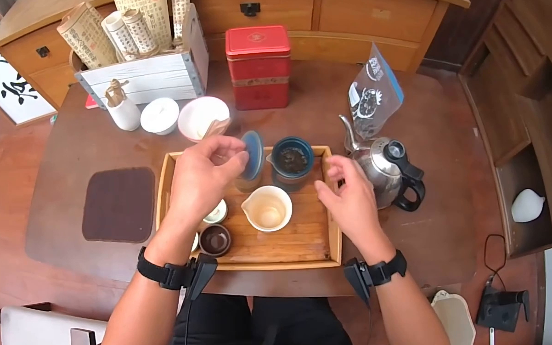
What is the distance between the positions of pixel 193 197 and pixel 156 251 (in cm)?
8.3

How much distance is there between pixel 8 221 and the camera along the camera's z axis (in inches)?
44.21

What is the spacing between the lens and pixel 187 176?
0.343 meters

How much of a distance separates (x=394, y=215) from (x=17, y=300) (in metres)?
1.755

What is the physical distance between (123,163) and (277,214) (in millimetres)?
383

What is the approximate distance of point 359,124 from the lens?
63.9cm

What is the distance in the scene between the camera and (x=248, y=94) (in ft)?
2.051

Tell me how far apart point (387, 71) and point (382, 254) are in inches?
13.55

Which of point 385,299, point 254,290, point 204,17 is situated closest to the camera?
point 385,299

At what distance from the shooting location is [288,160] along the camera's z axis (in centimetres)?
52.1

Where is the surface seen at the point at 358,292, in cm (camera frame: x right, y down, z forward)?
(14.1, 19.2, 42.0)

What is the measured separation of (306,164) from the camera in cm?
51.8

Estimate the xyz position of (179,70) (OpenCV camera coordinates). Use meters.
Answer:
(-0.206, -0.228, 0.572)

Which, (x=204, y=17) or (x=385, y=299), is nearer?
(x=385, y=299)

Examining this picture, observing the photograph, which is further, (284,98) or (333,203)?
(284,98)

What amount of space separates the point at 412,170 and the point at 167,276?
16.86 inches

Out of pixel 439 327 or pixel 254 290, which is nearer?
pixel 439 327

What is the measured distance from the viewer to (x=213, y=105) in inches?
24.47

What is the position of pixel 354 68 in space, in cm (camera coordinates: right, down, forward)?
(21.1, -26.9, 68.7)

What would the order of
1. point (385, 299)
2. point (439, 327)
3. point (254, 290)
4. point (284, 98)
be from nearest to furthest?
1. point (439, 327)
2. point (385, 299)
3. point (254, 290)
4. point (284, 98)

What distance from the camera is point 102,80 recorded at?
55.3cm

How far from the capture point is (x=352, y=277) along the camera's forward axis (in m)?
0.424

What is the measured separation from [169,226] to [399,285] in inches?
13.11
